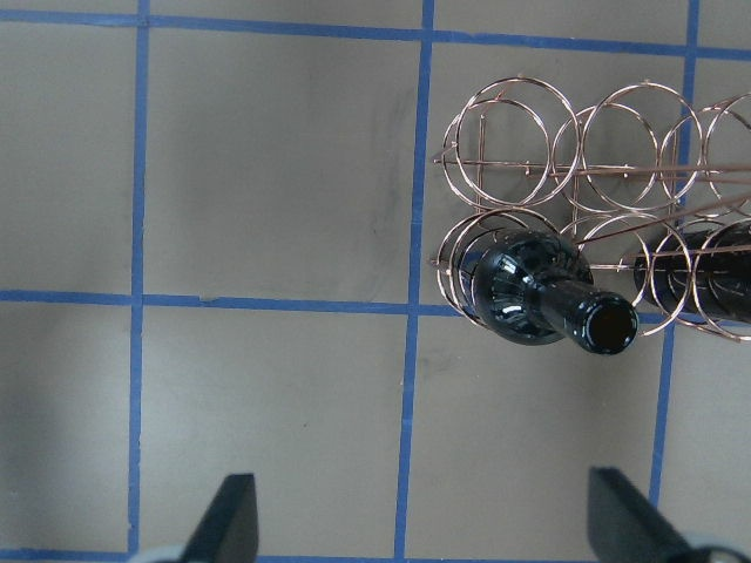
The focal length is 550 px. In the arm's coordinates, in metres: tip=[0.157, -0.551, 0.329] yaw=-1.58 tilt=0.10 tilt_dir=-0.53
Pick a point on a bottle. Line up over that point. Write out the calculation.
Bottle: pixel (528, 286)
Where the gripper would land: (376, 341)
Error right in the image ~ 0.080 m
Error up in the image ~ 0.052 m
Image right, in the arm's axes = (cos(yaw), sin(yaw)) = (cos(-1.58), sin(-1.58)) = (-0.009, -1.000)
Image up, in the arm's axes = (-sin(yaw), cos(yaw)) = (1.000, -0.009)
Move = error right * image right + error up * image up = 0.080 * (-0.009, -1.000) + 0.052 * (1.000, -0.009) = (0.051, -0.080) m
Target = tip + move = (0.157, -0.551) + (0.051, -0.080) = (0.208, -0.631) m
Distance to move = sqrt(0.051**2 + (-0.080)**2) = 0.095 m
Lined up before moving (within 0.02 m)? 0.095 >= 0.02, so no
